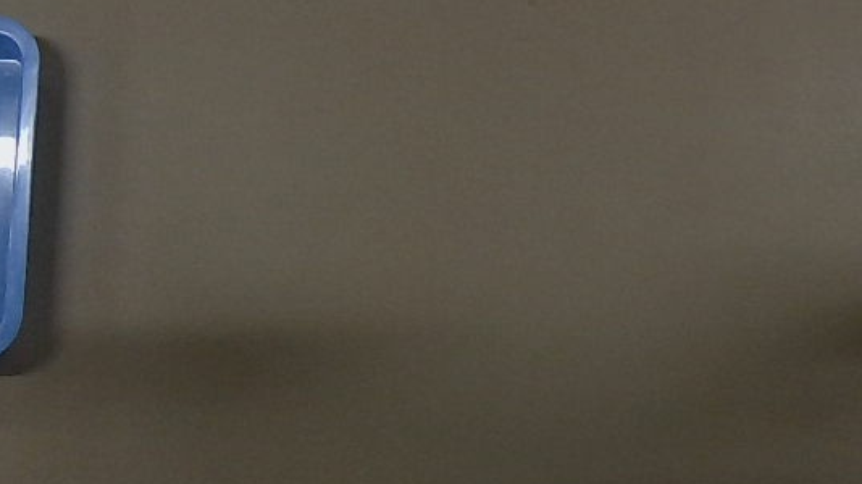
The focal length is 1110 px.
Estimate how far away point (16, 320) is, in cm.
83.9
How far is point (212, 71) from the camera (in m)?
0.895
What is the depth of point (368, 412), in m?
0.858
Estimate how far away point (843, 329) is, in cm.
86.8
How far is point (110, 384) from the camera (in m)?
0.855
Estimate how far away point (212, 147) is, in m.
0.886
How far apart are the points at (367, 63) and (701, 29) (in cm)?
27.3
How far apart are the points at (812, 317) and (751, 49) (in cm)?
22.2
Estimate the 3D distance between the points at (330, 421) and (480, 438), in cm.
11.7
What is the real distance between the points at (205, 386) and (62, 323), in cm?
12.1
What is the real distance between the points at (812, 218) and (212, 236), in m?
0.479
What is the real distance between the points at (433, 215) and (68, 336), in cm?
29.7
